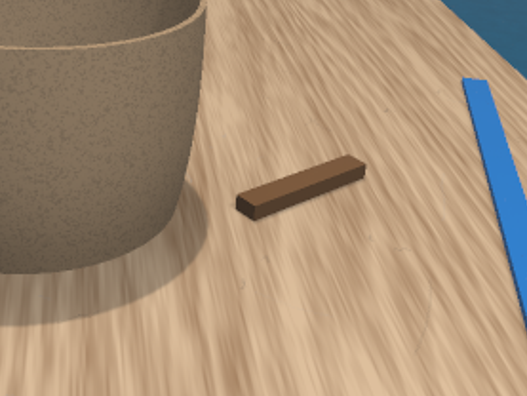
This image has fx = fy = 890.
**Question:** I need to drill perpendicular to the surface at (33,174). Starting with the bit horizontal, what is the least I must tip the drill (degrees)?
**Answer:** 4 degrees

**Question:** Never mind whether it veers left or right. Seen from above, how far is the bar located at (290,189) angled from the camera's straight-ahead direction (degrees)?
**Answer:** 46 degrees

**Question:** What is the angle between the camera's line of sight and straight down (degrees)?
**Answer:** 60 degrees

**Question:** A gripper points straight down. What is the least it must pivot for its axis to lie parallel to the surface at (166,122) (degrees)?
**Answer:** 3 degrees

